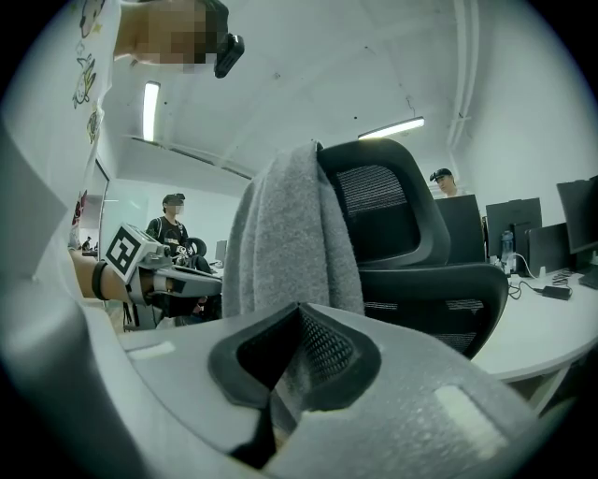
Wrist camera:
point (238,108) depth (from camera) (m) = 1.76
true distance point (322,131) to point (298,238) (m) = 3.11
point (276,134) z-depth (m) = 2.45
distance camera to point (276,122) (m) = 2.15
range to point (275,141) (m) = 2.66
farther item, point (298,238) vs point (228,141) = point (228,141)
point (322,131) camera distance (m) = 2.41
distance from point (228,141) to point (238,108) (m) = 0.87
